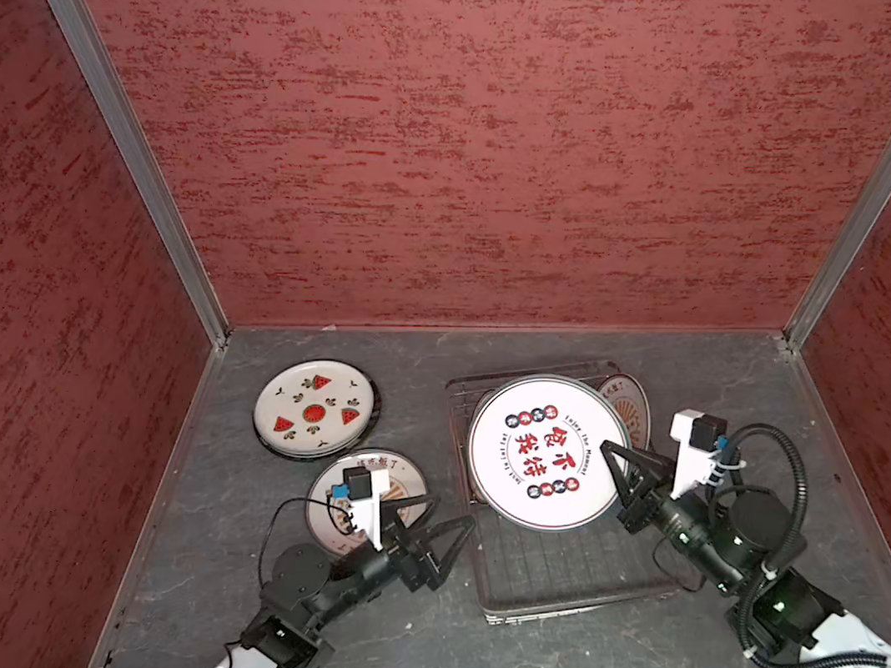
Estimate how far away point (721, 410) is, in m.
1.13
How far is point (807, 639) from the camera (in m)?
0.55
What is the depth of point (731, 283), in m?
1.20
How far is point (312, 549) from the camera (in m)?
0.61
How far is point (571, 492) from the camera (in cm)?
74.9
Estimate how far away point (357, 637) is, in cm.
85.6
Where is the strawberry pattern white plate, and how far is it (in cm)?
(308, 407), 108.3 cm
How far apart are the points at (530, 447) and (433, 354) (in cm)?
51.2
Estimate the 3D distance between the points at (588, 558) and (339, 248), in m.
0.70
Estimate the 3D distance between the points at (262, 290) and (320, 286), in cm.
12.0
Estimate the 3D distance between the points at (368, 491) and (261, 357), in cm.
63.8
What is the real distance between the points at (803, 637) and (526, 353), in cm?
75.9
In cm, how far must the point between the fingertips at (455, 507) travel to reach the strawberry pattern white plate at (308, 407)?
45.6
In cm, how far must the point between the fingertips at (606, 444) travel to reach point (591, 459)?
2.6
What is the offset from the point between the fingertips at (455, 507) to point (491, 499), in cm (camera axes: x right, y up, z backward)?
4.5, 0.5, -2.3
